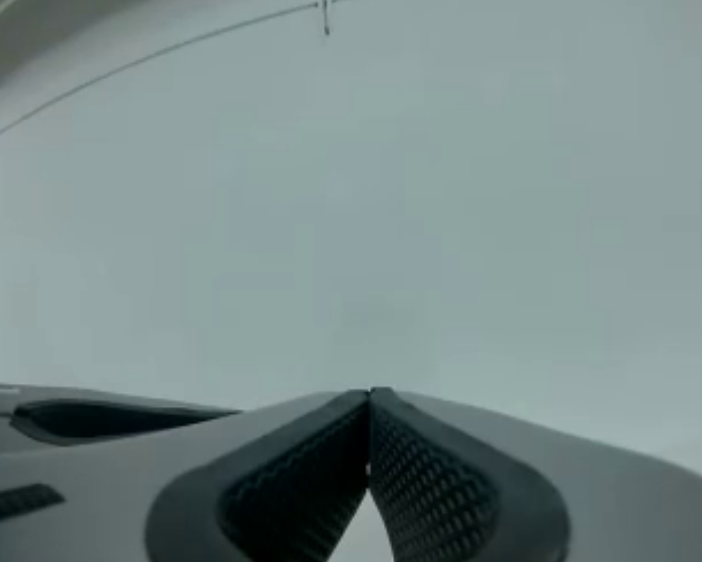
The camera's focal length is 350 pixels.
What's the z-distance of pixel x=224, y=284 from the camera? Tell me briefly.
867 millimetres or so.

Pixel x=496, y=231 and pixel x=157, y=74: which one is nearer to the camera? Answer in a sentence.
The nearer one is pixel x=496, y=231.

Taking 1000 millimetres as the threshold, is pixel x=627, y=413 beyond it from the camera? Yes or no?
no

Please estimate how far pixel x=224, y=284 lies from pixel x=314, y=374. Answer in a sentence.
I get 318 millimetres.

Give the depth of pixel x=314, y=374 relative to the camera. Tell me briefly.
792 millimetres, roughly.

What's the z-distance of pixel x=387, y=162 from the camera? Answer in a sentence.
It's about 792 millimetres away.

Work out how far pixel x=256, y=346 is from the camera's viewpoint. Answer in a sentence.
That's 832 millimetres.

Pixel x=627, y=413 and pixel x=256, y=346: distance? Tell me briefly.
Looks like 848 millimetres.

